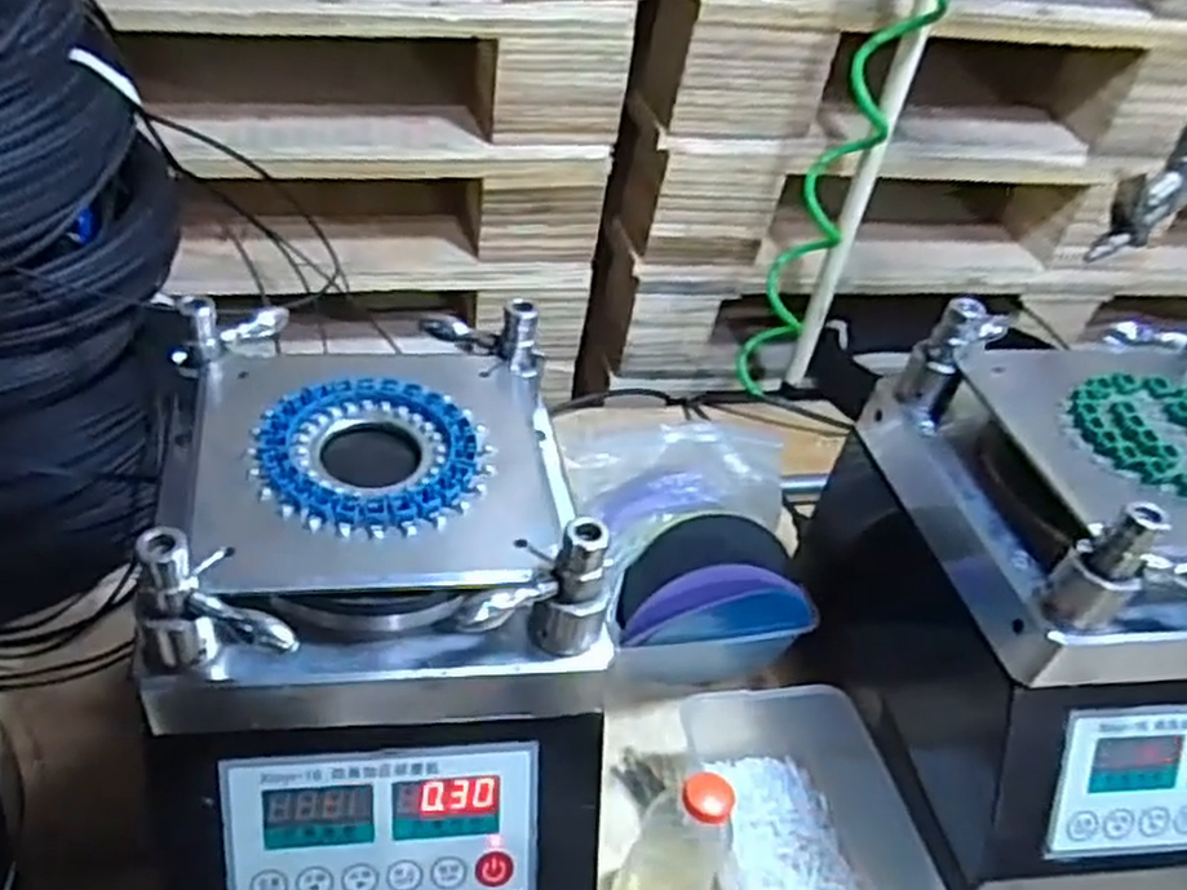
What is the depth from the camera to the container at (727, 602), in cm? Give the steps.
Opposite edges: (617, 615), (816, 615)
True span parallel to the image plane ≈ 14.3 cm
Apparent span = 816 - 617 = 199 px
Focal length ≈ 930 px
Distance from the camera = focal length × true span / apparent span = 930 × 14.3 / 199 = 66.8 cm
